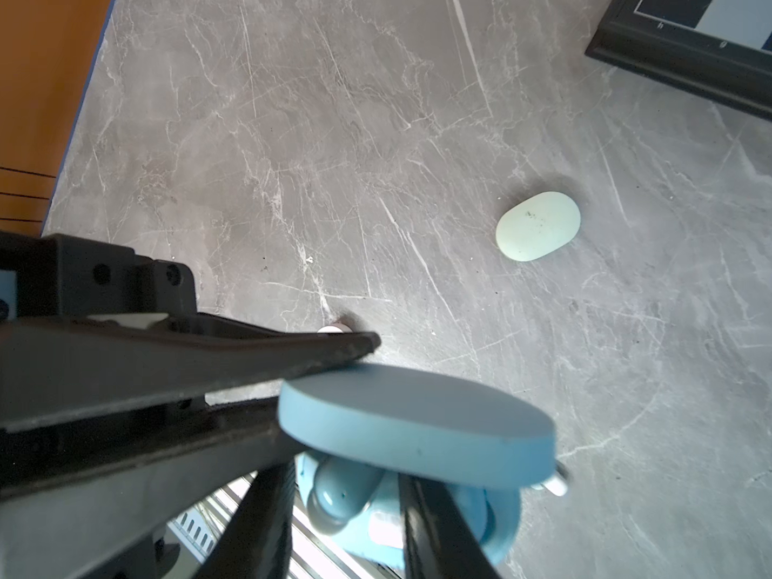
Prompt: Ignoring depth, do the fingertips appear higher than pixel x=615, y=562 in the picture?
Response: Yes.

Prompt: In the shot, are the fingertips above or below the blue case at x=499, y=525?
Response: The fingertips appear above the blue case at x=499, y=525 in the shot.

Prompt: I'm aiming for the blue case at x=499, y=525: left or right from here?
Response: Right for the blue case at x=499, y=525.

